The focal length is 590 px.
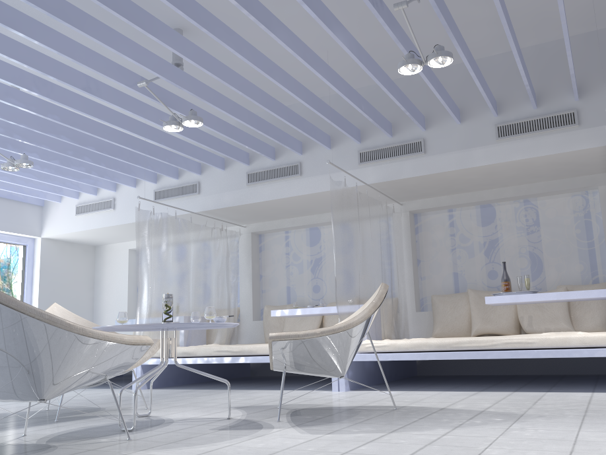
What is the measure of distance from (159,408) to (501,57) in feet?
14.4

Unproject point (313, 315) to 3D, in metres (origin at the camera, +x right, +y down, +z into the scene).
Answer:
(0.11, 0.93, 6.16)

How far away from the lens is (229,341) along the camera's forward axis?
24.2 ft

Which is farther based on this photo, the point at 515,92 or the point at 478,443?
the point at 515,92

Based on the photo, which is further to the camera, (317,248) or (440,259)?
(317,248)

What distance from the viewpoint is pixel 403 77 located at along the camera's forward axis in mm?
6090

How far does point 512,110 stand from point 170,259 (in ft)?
12.6

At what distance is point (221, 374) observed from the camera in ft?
22.9

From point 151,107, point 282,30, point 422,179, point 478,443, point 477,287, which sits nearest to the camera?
point 478,443

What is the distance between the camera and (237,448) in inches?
93.8

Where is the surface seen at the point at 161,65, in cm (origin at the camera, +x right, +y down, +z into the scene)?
(-109, -125, 451)

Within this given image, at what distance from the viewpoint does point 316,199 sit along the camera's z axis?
263 inches

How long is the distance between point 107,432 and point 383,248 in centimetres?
381

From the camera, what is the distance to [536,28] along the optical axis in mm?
5207

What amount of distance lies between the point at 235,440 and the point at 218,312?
4.69m

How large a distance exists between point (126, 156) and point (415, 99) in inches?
126

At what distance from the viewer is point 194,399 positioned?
14.9ft

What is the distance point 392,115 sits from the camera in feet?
20.0

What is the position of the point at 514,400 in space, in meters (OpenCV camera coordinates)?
(1.35, 1.11, 3.74)

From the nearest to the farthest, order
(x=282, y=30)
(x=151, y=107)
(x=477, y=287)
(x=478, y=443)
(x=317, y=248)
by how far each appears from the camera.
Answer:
(x=478, y=443), (x=282, y=30), (x=151, y=107), (x=477, y=287), (x=317, y=248)

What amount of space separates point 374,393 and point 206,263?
318 centimetres

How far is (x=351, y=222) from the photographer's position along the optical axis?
5.54m

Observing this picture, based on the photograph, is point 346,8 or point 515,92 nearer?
point 346,8
